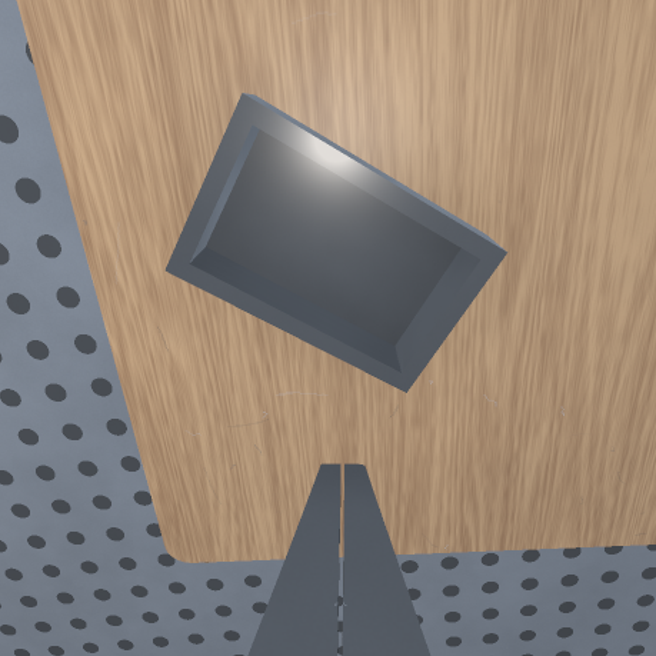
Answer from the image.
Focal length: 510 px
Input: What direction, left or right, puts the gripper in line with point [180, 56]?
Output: left
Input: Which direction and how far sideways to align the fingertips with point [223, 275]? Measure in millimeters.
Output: left: 50
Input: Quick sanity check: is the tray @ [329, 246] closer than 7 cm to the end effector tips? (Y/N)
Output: N
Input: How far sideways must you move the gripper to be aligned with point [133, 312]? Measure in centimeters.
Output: left: 10.0
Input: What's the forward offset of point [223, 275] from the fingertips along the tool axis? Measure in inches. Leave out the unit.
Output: 3.6
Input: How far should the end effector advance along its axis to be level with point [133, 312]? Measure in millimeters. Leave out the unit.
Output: 113
